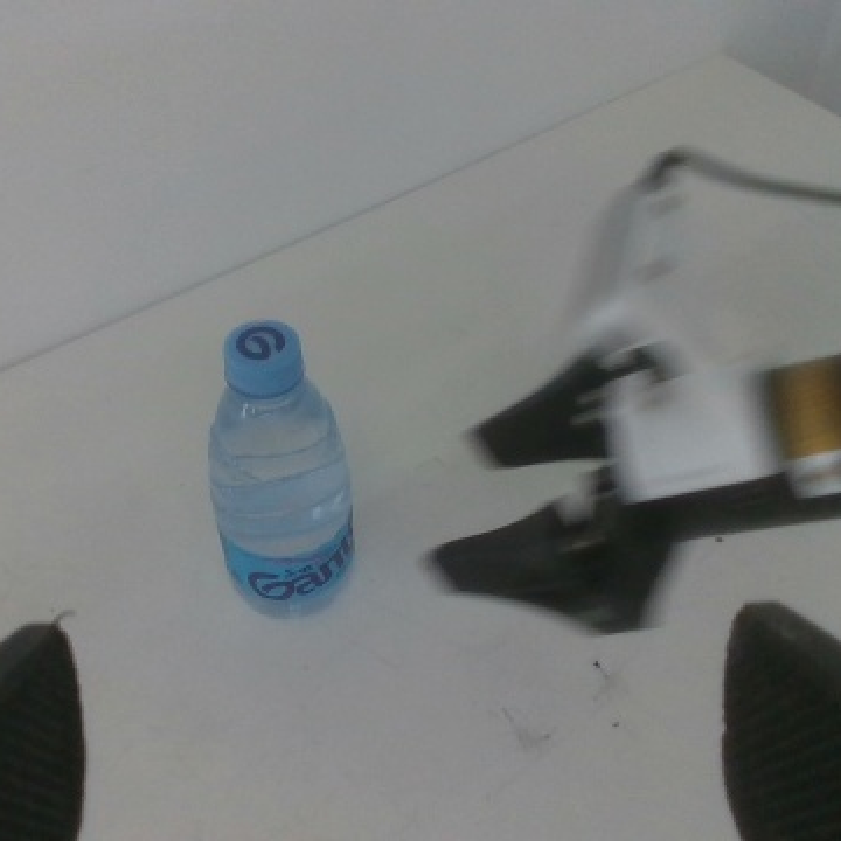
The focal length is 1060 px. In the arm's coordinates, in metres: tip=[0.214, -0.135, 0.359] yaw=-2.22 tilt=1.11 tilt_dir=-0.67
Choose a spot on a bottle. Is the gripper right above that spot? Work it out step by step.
Bottle: at (281, 482)
Spot straight below the gripper: below the picture
Offset right in the picture ≈ -0.034 m
Offset up in the picture ≈ 0.227 m
Picture right, in the arm's axes = (cos(yaw), sin(yaw)) = (cos(-2.22), sin(-2.22)) = (-0.605, -0.797)
Picture up, in the arm's axes = (-sin(yaw), cos(yaw)) = (0.797, -0.605)
Move = offset right × picture right + offset up × picture up = -0.034 × (-0.605, -0.797) + 0.227 × (0.797, -0.605) = (0.201, -0.110) m
New position = tip + move = (0.214, -0.135) + (0.201, -0.110) = (0.415, -0.245) m
Distance to move = √(0.201² + (-0.110)²) = 0.229 m
Lined up (within 0.02 m)? 0.229 ≥ 0.02, so no
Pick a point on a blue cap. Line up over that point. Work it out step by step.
Blue cap: at (265, 360)
Spot straight below the gripper: below the picture
Offset right in the picture ≈ -0.039 m
Offset up in the picture ≈ 0.240 m
Picture right, in the arm's axes = (cos(yaw), sin(yaw)) = (cos(-2.22), sin(-2.22)) = (-0.605, -0.797)
Picture up, in the arm's axes = (-sin(yaw), cos(yaw)) = (0.797, -0.605)
Move = offset right × picture right + offset up × picture up = -0.039 × (-0.605, -0.797) + 0.240 × (0.797, -0.605) = (0.215, -0.114) m
New position = tip + move = (0.214, -0.135) + (0.215, -0.114) = (0.429, -0.249) m
Distance to move = √(0.215² + (-0.114)²) = 0.243 m
Already lined up (within 0.02 m)? 0.243 ≥ 0.02, so no
